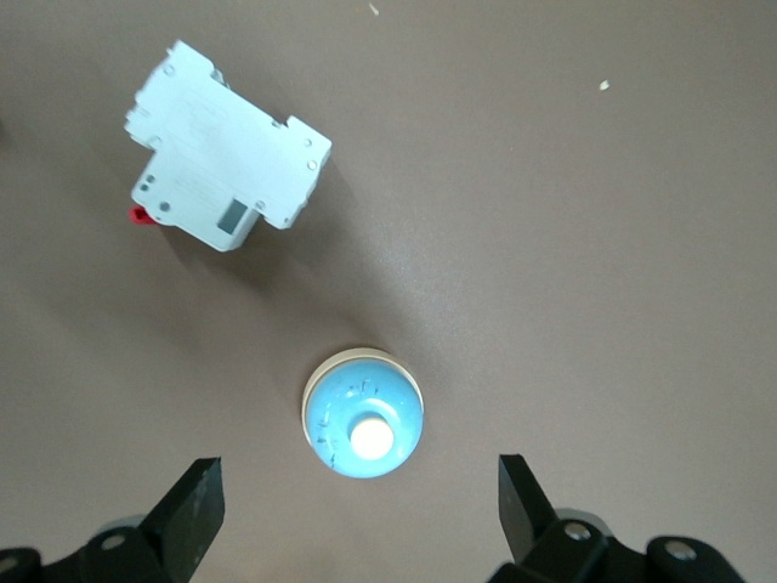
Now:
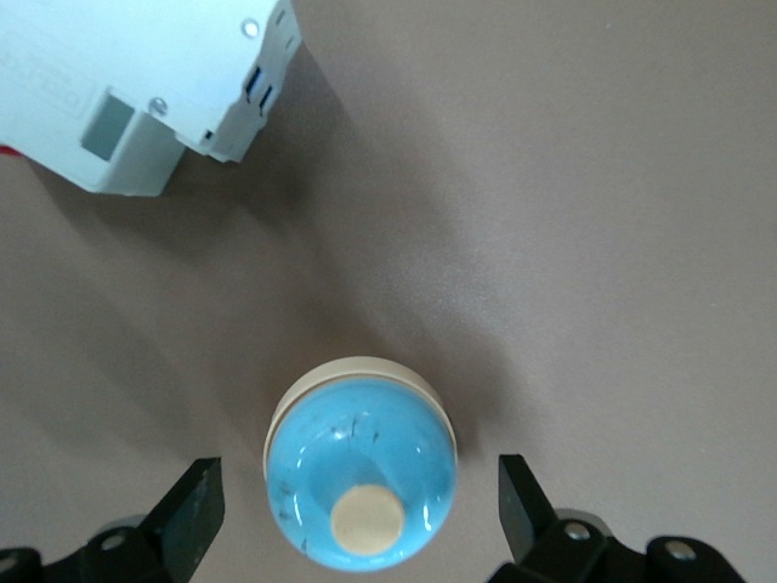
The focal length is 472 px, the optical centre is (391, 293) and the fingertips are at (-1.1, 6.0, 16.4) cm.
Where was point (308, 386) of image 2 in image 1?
[333, 365]
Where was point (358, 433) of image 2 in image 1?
[366, 389]
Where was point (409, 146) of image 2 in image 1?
[393, 218]
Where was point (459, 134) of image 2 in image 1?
[423, 211]
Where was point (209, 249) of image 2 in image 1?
[269, 280]
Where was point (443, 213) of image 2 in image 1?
[414, 258]
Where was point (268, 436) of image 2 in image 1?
[306, 395]
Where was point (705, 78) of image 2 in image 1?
[570, 178]
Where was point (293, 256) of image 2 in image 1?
[321, 284]
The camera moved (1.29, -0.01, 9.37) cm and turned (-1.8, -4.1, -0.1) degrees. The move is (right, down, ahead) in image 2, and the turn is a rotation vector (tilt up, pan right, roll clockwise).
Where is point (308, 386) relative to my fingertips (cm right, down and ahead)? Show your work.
Same point in image 1: (333, 365)
Lens distortion: small
With the camera's turn undone = (333, 365) rotated by (1.8, 4.1, 0.1) degrees = (367, 349)
Shift in x = 367 - 308 = 59 px
Pixels from centre = 367 - 391 = -24 px
Depth = (focal length * move right - pixels from centre * move ahead) / shift = (472 * 1.29 - (-24) * 9.37) / 59 = (608.88 - (-224.88)) / 59 = 833.76 / 59 = 14.1 cm
Right of the camera = (x - centre x) * depth / focal length = (308 - 391) * 14.1 / 472 = -2.5 cm
Down from the camera = (y - centre y) * depth / focal length = (386 - 293) * 14.1 / 472 = 2.8 cm
From the fingertips = (right, down, depth) - fingertips = (-2.5, 2.8, 14.1) - (-1.1, 6.0, 16.4) = (-1.4, -3.2, -2.3) cm
Would the fingertips close on that exact spot? no
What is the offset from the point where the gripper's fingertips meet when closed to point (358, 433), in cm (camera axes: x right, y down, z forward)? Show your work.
Same point in image 1: (366, 389)
Lens distortion: small
With the camera's turn undone = (366, 389) rotated by (1.8, 4.1, 0.1) degrees = (400, 374)
Shift in y = 374 - 433 = -59 px
Pixels from centre = 374 - 293 = 81 px
Depth = (focal length * move down - pixels from centre * move ahead) / shift = (472 * (-0.01) - 81 * 9.37) / (-59) = (-4.72 - 758.97) / (-59) = -763.69 / (-59) = 12.9 cm
Right of the camera = (x - centre x) * depth / focal length = (358 - 391) * 12.9 / 472 = -0.9 cm
Down from the camera = (y - centre y) * depth / focal length = (433 - 293) * 12.9 / 472 = 3.8 cm
From the fingertips = (right, down, depth) - fingertips = (-0.9, 3.8, 12.9) - (-1.1, 6.0, 16.4) = (0.2, -2.2, -3.5) cm
Would the fingertips close on that exact spot? no
